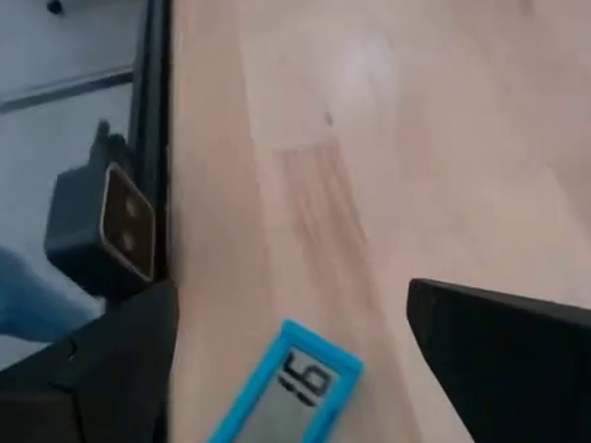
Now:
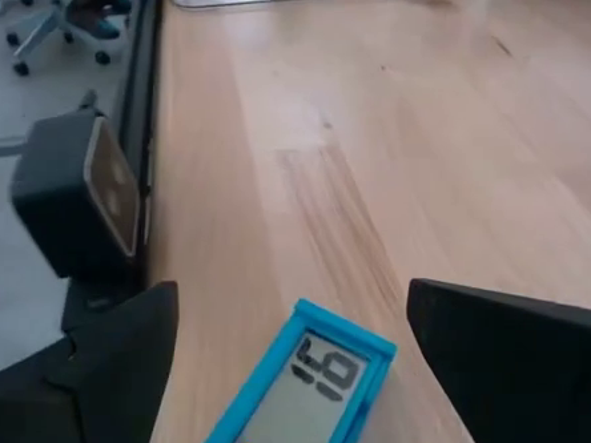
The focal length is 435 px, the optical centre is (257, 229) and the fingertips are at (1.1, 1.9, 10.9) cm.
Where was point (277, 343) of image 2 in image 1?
[268, 355]
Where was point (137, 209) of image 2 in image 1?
[153, 229]
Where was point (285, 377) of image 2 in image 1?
[273, 386]
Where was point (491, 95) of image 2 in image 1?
[501, 70]
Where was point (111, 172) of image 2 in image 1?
[125, 209]
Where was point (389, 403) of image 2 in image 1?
[360, 405]
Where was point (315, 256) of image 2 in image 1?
[308, 263]
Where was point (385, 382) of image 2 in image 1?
[353, 392]
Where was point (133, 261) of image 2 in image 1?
[152, 279]
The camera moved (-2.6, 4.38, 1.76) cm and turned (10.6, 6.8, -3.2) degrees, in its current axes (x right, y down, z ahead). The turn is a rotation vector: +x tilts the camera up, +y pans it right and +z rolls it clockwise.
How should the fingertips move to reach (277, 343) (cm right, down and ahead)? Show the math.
Same point in image 1: (268, 355)
Lens distortion: small
Corrected for the turn = (268, 355) rotated by (-10.6, -6.8, 3.2) degrees = (205, 448)
Disparity in y = 448 − 343 = 105 px
Pixels from centre = 448 − 229 = 219 px
Depth = (focal length × move down − pixels from centre × move ahead) / disparity = (435 × 4.38 − 219 × 1.76) / 105 = (1905.3 − 385.44) / 105 = 1519.86 / 105 = 14.5 cm
Right of the camera = (x − centre x) × depth / focal length = (277 − 257) × 14.5 / 435 = 0.7 cm
Down from the camera = (y − centre y) × depth / focal length = (343 − 229) × 14.5 / 435 = 3.8 cm
Offset = (right, down, depth) − fingertips = (0.7, 3.8, 14.5) − (1.1, 1.9, 10.9) = (-0.4, 1.9, 3.6) cm
Would closing now pinch that exact spot? no
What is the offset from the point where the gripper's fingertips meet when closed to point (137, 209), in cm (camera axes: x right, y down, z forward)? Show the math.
Same point in image 1: (153, 229)
Lens distortion: small
Corrected for the turn = (153, 229) rotated by (-10.6, -6.8, 3.2) degrees = (92, 304)
Disparity in y = 304 − 209 = 95 px
Pixels from centre = 304 − 229 = 75 px
Depth = (focal length × move down − pixels from centre × move ahead) / disparity = (435 × 4.38 − 75 × 1.76) / 95 = (1905.3 − 132) / 95 = 1773.3 / 95 = 18.7 cm
Right of the camera = (x − centre x) × depth / focal length = (137 − 257) × 18.7 / 435 = -5.2 cm
Down from the camera = (y − centre y) × depth / focal length = (209 − 229) × 18.7 / 435 = -0.9 cm
Offset = (right, down, depth) − fingertips = (-5.2, -0.9, 18.7) − (1.1, 1.9, 10.9) = (-6.3, -2.8, 7.8) cm
Would closing now pinch that exact spot? no
